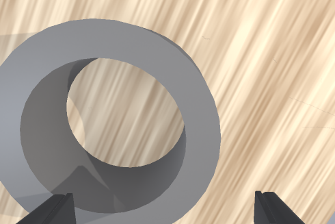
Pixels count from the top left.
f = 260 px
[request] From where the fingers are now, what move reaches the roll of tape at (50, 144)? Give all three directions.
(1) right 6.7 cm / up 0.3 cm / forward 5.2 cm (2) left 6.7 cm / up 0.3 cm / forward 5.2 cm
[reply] 2
